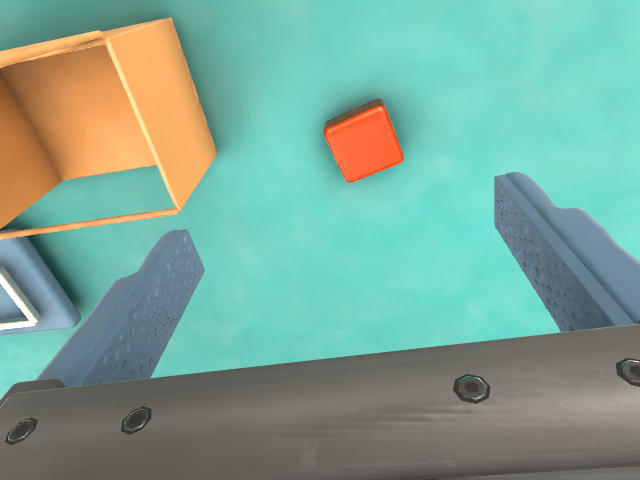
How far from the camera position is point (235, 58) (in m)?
0.292

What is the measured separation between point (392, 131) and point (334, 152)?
0.044 meters

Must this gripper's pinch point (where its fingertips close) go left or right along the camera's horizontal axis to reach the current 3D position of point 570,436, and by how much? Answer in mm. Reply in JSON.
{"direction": "right", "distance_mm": 23}

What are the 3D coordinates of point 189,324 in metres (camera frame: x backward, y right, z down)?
(-0.444, -0.140, 0.091)

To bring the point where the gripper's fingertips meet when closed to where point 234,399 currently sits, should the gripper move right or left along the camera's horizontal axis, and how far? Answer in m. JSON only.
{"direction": "left", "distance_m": 0.019}

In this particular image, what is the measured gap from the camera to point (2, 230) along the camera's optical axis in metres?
0.370

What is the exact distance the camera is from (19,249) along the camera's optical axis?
36.5 cm

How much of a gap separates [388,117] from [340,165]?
0.160 feet

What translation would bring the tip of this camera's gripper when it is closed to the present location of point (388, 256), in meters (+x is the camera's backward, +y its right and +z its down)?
(-0.230, 0.057, 0.020)

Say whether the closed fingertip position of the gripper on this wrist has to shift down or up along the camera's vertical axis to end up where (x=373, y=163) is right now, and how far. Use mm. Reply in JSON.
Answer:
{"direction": "up", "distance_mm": 52}

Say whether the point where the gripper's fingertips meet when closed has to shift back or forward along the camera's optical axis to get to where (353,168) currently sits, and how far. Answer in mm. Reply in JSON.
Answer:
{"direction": "forward", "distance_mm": 157}

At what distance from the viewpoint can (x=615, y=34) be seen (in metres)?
0.273

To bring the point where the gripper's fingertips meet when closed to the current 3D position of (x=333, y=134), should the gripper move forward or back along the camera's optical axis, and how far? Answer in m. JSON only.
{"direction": "forward", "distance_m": 0.143}

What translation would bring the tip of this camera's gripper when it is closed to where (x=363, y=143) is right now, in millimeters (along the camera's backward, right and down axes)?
(-145, 25, -65)

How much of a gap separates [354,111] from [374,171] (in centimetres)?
4.6

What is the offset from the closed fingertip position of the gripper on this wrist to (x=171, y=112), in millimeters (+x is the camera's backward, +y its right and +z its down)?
(-108, -100, -76)

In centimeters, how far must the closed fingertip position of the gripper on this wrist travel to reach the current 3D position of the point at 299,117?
18.5

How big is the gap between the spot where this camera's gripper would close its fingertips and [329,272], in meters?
0.246

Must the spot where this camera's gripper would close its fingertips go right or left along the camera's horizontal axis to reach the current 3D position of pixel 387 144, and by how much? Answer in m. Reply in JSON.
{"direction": "right", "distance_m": 0.042}

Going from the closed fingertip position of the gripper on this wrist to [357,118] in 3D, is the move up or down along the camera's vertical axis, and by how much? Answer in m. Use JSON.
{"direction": "up", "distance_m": 0.080}
